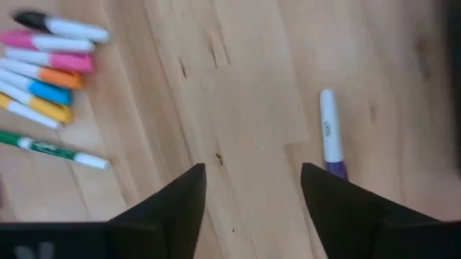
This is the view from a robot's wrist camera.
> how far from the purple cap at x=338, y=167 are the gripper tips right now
Distance is 0.085 metres.
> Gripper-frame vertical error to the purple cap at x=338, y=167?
In the gripper's own frame, the vertical correction needed to align with the purple cap at x=338, y=167 is 0.027 metres down.
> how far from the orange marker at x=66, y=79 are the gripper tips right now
Distance is 0.184 metres.
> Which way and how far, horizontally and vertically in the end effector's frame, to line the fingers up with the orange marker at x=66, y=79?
It's 0.150 metres to the left and 0.027 metres up in the gripper's frame.
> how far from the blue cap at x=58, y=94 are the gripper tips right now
Distance is 0.190 metres.
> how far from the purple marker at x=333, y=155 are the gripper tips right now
Distance is 0.081 metres.
